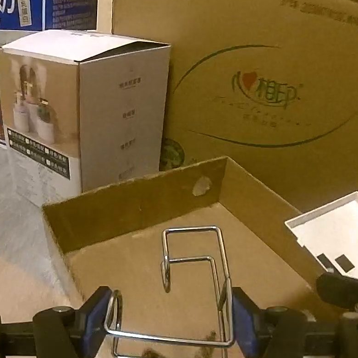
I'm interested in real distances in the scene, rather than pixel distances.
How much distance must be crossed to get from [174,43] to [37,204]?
0.774 feet

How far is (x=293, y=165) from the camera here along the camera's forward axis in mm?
352

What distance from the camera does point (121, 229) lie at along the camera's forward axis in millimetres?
338

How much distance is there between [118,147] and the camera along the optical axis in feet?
1.104

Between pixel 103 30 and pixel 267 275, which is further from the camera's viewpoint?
pixel 103 30

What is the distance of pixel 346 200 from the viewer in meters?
0.241

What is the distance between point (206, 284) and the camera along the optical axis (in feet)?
0.997

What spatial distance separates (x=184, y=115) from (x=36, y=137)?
0.542ft

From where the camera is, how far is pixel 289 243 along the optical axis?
329mm

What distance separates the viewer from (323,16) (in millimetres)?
269

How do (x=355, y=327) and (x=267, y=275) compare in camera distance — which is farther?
(x=267, y=275)

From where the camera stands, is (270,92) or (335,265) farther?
(270,92)

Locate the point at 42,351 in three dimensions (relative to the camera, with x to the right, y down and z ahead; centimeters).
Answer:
(-3.3, 4.1, 7.1)

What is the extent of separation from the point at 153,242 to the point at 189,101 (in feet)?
0.523

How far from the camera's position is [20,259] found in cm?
30.1

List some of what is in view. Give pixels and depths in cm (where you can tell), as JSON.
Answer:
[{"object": "large brown carton", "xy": [295, 58], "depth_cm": 30.1}, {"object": "bent chrome wire rack", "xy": [180, 283]}, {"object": "shallow open cardboard tray", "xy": [134, 200], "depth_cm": 32.8}, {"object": "white product box", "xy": [88, 113], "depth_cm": 28.1}]

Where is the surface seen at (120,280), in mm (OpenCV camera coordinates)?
(-53, 91, 295)

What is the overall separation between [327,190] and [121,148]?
0.728ft
